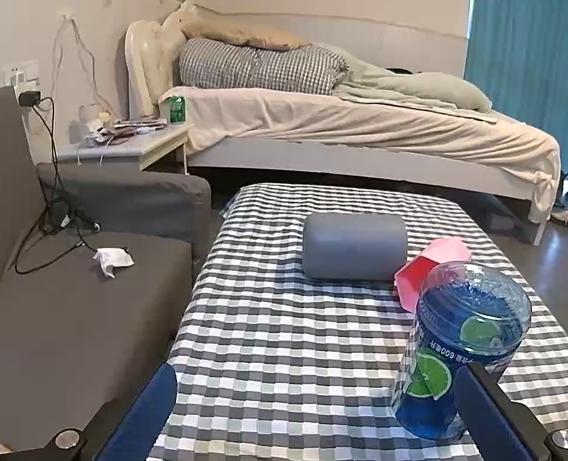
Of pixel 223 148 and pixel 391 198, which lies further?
pixel 223 148

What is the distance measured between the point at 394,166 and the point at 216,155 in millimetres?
798

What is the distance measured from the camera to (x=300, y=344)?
28.9 centimetres

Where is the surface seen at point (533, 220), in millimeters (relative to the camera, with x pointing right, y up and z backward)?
(1263, 79, -1512)

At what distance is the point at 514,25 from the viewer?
7.653 feet

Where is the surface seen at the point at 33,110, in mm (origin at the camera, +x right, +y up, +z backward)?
(-813, 404, -906)

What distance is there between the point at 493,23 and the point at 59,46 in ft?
10.413

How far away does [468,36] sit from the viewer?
2479 mm

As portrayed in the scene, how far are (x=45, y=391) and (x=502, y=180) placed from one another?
72.24 inches

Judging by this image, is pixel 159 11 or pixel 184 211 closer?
pixel 184 211

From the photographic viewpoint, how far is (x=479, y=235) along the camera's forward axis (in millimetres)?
501

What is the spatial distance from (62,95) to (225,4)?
205.5 cm

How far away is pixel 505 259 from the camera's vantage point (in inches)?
17.06

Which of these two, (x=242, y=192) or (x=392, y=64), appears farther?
(x=392, y=64)

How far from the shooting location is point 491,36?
2.434 metres

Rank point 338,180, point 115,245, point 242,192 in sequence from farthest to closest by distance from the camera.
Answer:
point 338,180 > point 115,245 > point 242,192

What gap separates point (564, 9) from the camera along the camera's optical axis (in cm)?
210.4

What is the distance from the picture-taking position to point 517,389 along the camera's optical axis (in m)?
0.232

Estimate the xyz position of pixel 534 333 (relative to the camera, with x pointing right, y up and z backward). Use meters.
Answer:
(0.261, -0.103, -0.297)

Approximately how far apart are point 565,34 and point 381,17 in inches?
72.94

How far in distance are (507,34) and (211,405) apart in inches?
138.19

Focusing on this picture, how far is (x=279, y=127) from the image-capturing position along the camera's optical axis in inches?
61.11

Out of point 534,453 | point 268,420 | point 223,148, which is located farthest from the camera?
point 223,148
